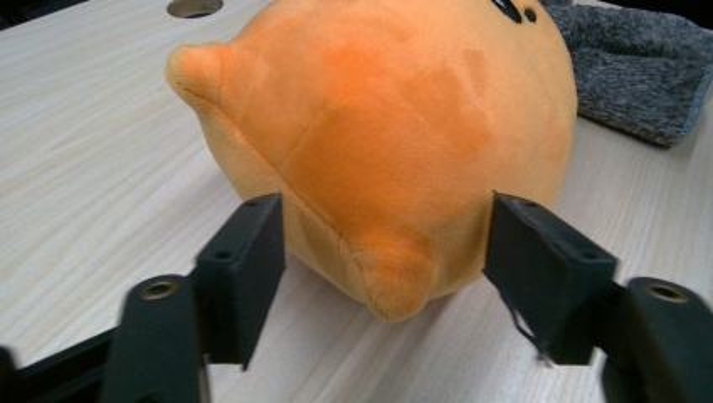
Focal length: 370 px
Query: For this image, is the spot at column 623, row 155 less than 49 cm away from the camera? Reply YES or NO.
Result: YES
Query: For this image, is the spot at column 241, row 167 less than 20 cm away from the camera? Reply YES or NO.
Result: YES
Query: For this image, is the spot at column 670, row 47 less than 18 cm away from the camera? Reply YES or NO.
Result: NO
Query: For this image, is the spot at column 557, row 326 less than 3.7 cm away from the camera? Reply YES or NO.
Result: NO
Query: For this image, is the spot at column 392, row 88 less than 30 cm away from the camera? Reply YES or NO.
Result: YES
Query: For this image, is the spot at column 259, row 350 less than 23 cm away from the camera? Reply YES or NO.
Result: YES
